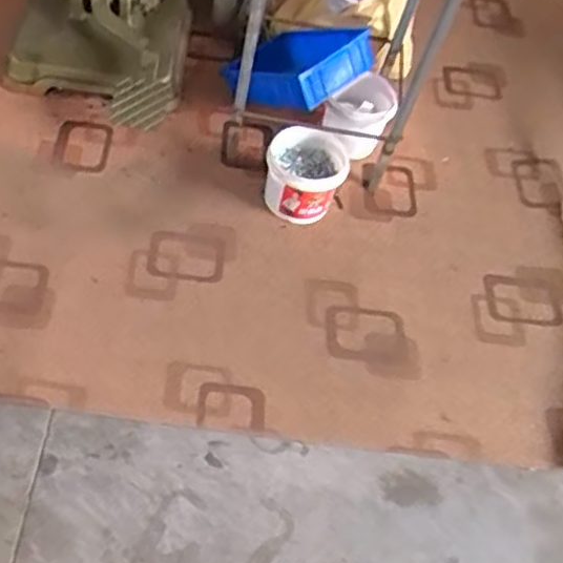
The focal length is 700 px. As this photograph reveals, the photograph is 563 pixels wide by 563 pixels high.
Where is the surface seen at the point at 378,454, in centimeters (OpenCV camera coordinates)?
(19.0, 34.4, 139.6)

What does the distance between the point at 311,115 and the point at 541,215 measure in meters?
0.62

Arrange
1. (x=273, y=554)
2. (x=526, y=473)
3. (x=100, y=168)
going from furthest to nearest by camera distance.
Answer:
(x=100, y=168)
(x=526, y=473)
(x=273, y=554)

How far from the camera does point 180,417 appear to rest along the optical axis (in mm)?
1363

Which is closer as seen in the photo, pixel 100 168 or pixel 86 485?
pixel 86 485

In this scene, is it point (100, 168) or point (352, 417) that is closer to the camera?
point (352, 417)

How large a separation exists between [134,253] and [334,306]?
0.47 metres

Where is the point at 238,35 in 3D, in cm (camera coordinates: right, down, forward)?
(-12.7, -70.1, 203.8)

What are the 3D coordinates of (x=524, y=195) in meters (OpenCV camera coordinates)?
(0.603, -0.211, 1.849)

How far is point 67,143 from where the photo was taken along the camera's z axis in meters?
1.72

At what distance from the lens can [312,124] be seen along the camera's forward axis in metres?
1.73

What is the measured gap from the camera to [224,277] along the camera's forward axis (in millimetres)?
1580

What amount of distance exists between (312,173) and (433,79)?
0.66 m

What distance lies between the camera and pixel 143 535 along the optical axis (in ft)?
3.98

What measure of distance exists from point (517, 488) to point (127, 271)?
0.92 meters

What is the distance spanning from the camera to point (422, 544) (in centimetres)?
129.7

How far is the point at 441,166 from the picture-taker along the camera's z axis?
1934 mm

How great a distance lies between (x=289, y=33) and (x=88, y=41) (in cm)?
52.2

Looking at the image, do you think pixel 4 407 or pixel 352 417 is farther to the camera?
pixel 352 417

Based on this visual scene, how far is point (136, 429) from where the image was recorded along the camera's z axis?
1.32m

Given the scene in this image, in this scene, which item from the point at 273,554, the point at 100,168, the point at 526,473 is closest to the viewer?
the point at 273,554

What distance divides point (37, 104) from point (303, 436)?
43.36 inches

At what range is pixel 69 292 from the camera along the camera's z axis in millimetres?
1480
